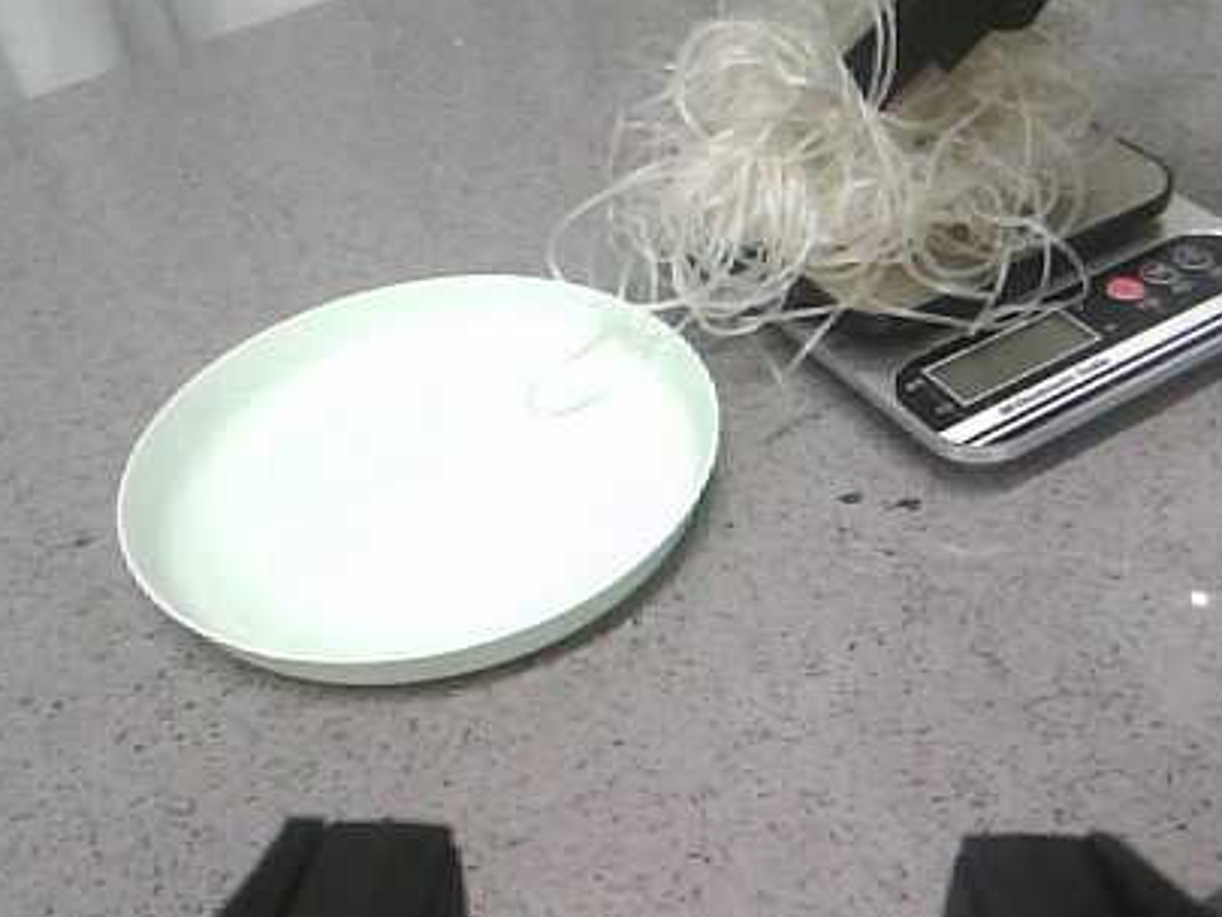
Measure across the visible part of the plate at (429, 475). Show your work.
Physical span: about 17.8 cm
Edges: (124, 555), (715, 407)
Span in pixels = sqrt((715 - 124)^2 + (555 - 407)^2) = 609 px
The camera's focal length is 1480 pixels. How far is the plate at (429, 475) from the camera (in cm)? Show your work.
Distance from the camera = focal length * physical span / span in pixels = 1480 * 17.8 / 609 = 43.3 cm
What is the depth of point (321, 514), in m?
0.456
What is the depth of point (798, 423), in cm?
47.5
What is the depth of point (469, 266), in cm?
56.3
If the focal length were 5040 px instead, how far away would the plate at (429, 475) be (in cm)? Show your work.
Distance from the camera = focal length * physical span / span in pixels = 5040 * 17.8 / 609 = 147.3 cm
